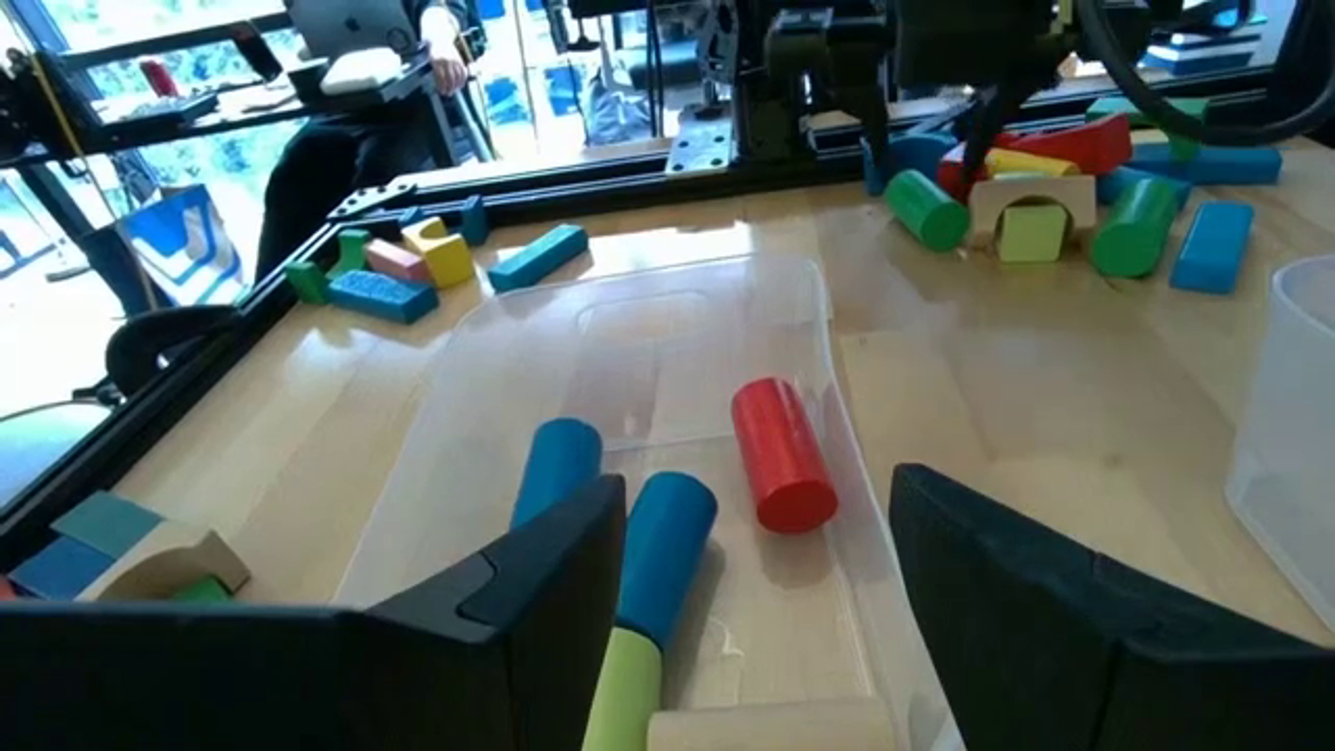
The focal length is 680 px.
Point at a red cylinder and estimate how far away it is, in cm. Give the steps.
Pixel: (795, 497)
Endpoints: (745, 469), (815, 444)
Apparent size = √((815 - 745)² + (469 - 444)²) = 74 px
Real size ≈ 2.8 cm
Depth = focal length × real size / apparent size = 680 × 2.8 / 74 = 25.7 cm
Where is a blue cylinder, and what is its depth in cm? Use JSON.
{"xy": [674, 512], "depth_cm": 23.1}
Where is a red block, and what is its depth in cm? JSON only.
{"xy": [1091, 144], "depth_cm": 40.6}
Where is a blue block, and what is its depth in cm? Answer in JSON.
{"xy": [1206, 263], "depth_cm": 32.6}
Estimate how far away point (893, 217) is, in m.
0.451
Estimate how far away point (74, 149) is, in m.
1.752
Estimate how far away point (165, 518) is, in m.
0.302
